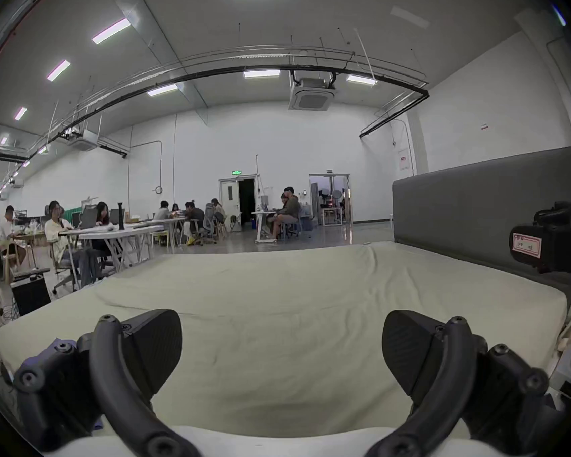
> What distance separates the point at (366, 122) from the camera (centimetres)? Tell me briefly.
It's 714.6 cm away.
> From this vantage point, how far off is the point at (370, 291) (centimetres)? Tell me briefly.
About 64.3 cm.
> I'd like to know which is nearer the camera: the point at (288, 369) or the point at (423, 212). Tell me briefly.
The point at (288, 369).
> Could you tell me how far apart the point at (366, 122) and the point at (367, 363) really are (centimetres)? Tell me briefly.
Roughly 909.5 cm in a straight line.
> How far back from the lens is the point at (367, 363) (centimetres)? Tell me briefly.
30.9 cm or so.
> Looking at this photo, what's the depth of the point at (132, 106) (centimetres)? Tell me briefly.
It's roughly 479.3 cm from the lens.
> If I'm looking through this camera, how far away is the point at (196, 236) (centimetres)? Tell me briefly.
Its depth is about 461.6 cm.
